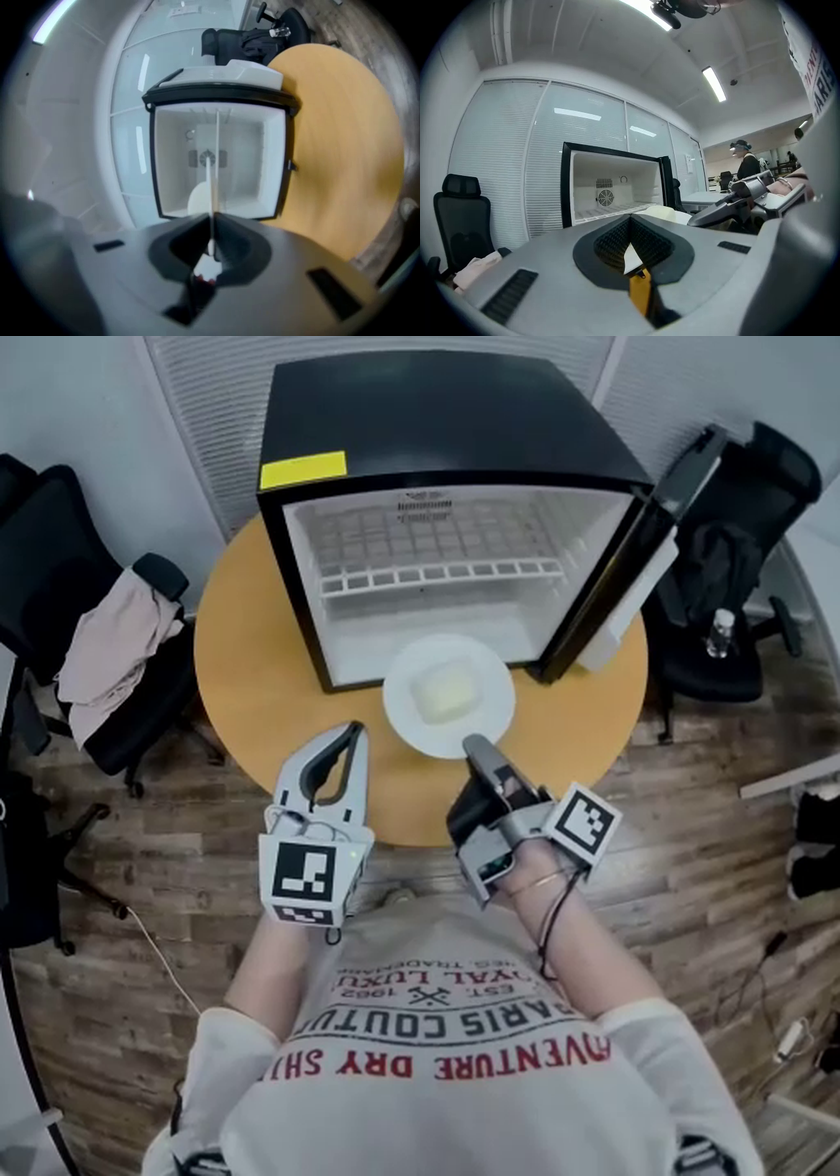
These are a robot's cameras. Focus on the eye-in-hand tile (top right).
(1) How far apart are the spot at pixel 678,183 and the fridge at 610,191 in real space, point to point (m)? Return JSON.
Solution: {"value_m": 1.16}
(2) What's the depth to the spot at pixel 621,122 (m)? Return JSON.
Solution: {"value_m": 1.21}
(3) Quick one: the spot at pixel 678,183 nearer the lens than the fridge at 610,191? Return JSON.
Solution: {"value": false}
